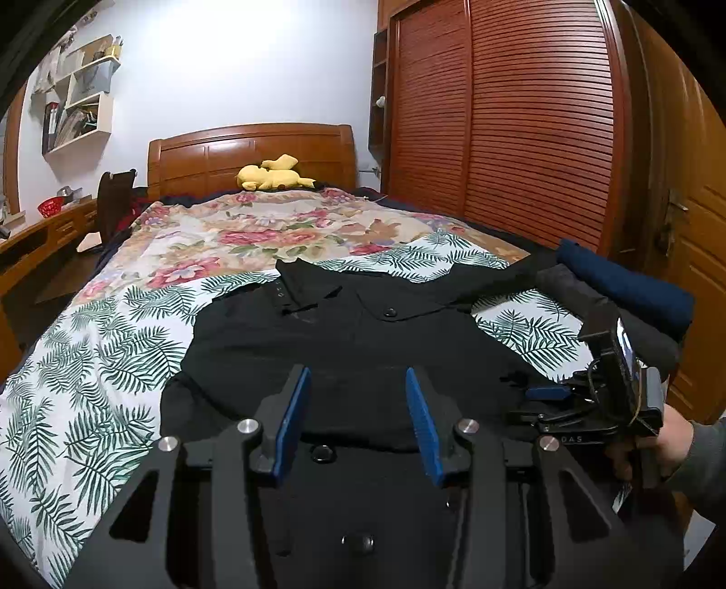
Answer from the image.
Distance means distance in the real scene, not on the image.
How much is the distance from point <427, 130> to point <264, 396>? Round it. That's roughly 59 inches.
Give me the range from the camera to point <258, 359>. Round it. Its depth is about 13 inches.
Does point <585, 291> or point <488, 471> sit farther from the camera? Point <585, 291> lies farther out.
